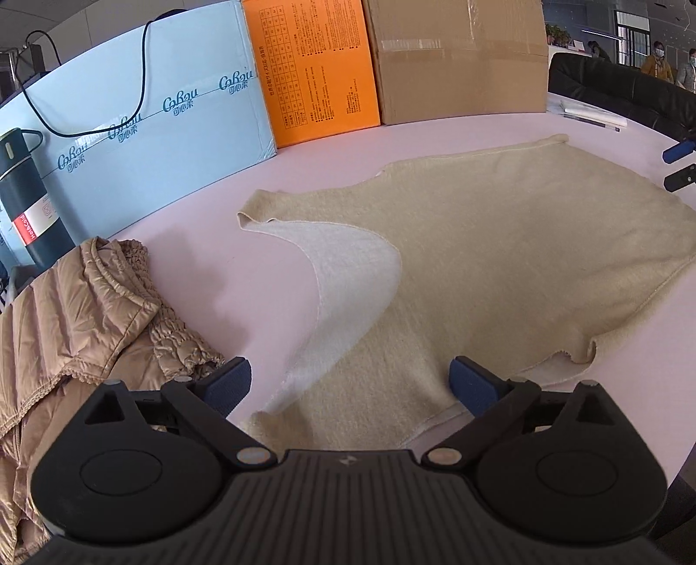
<question>Camera-to-surface at <599, 281> range?
A) 18 cm
B) 37 cm</question>
<answer>A) 18 cm</answer>
<question>Camera-to-tan quilted jacket at pixel <78, 330> range?
A) 35 cm
B) 17 cm
C) 69 cm</question>
<answer>B) 17 cm</answer>
<question>Camera-to-surface at <558, 184> range?
A) 63 cm
B) 30 cm</question>
<answer>B) 30 cm</answer>
<question>Camera-to-surface at <557, 320> range?
A) 16 cm
B) 3 cm
C) 8 cm
D) 2 cm</question>
<answer>A) 16 cm</answer>
<question>Camera-to-surface at <292, 430> range?
A) 7 cm
B) 21 cm
C) 15 cm
D) 10 cm</question>
<answer>C) 15 cm</answer>
<question>Camera-to-surface at <357, 332> range?
A) 12 cm
B) 19 cm</question>
<answer>B) 19 cm</answer>
<question>How far away does the surface at <290, 342> sit from the point where this was shot?
A) 9 cm
B) 20 cm
C) 29 cm
D) 13 cm</question>
<answer>B) 20 cm</answer>
